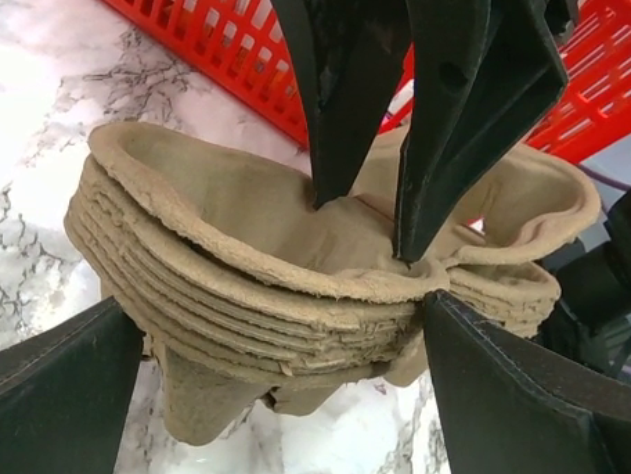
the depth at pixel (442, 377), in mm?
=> 132
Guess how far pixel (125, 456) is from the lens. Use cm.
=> 24.5
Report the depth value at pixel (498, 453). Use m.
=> 0.095
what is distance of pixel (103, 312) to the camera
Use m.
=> 0.124
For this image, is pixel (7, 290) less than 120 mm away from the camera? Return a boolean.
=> False
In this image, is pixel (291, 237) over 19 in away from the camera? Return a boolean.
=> False
